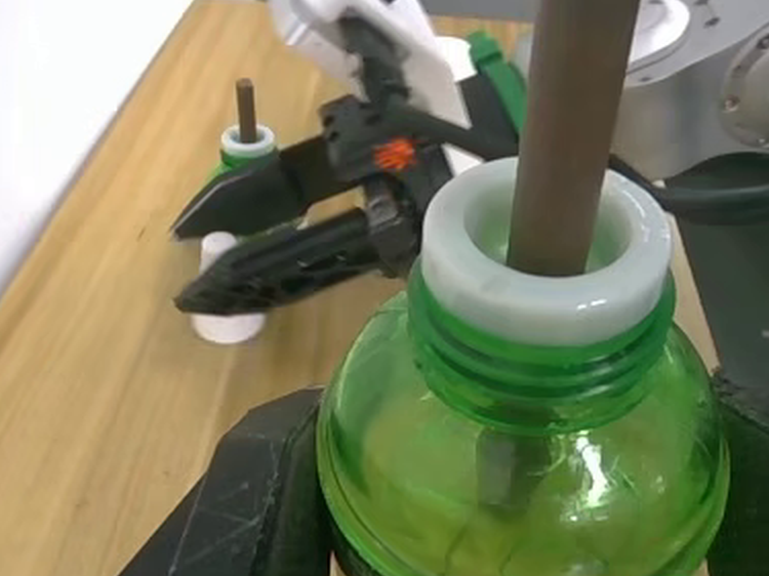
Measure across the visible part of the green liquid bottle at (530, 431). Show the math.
Actual size: about 4.0 cm
Edges: (319, 475), (713, 393)
Apparent size = sqrt((713 - 319)^2 + (475 - 393)^2) = 402 px
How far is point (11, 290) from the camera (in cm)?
32.7
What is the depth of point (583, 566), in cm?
7.3
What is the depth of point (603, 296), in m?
0.063
